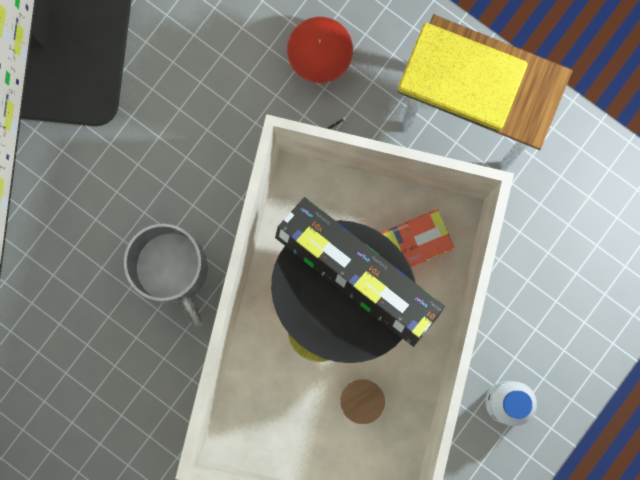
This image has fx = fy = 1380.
As far as I can tell, the cylinder at <362, 401> is 5.0 feet from the camera.
The bottle at <511, 403> has a depth from the camera of 4.8 feet.
Relative to the camera, the mug at <167, 267> is deeper than the sponge at <462, 77> by 0.7 feet.
In this image, the depth of the point at <164, 209> is roughly 5.2 feet.
